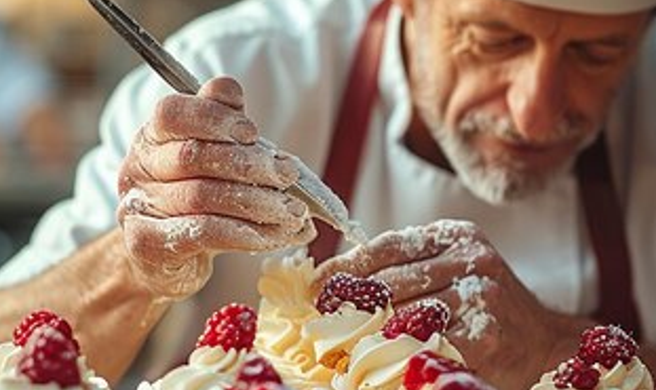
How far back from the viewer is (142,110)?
10.4 feet

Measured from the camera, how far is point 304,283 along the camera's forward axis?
105 inches

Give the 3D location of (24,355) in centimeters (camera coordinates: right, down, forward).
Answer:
(-33, 18, 211)

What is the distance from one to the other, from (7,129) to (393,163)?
379 cm

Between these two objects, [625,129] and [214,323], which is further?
[625,129]

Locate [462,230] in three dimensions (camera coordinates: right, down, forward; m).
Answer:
(0.20, 0.05, 2.86)

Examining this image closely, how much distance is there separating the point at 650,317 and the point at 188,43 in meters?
0.93

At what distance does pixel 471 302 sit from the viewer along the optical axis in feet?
9.06

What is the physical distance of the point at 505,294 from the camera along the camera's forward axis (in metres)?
2.80

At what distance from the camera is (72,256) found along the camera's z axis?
3.00 metres

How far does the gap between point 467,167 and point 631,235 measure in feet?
1.24

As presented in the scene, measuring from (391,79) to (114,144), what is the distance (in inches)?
20.0

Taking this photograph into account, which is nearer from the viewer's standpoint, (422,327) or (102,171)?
(422,327)

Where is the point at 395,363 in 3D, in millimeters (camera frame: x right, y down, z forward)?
(84, 210, 2392)

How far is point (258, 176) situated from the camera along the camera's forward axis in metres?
2.52

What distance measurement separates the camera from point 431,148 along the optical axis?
3315 mm

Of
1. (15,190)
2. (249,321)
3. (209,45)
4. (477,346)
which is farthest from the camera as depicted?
(15,190)

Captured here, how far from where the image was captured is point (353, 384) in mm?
2390

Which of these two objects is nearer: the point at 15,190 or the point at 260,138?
the point at 260,138

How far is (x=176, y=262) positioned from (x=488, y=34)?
0.66m

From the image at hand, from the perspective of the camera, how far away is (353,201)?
10.8 feet

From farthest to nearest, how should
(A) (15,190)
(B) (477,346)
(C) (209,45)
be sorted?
(A) (15,190), (C) (209,45), (B) (477,346)

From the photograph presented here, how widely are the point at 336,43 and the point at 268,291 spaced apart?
832 millimetres
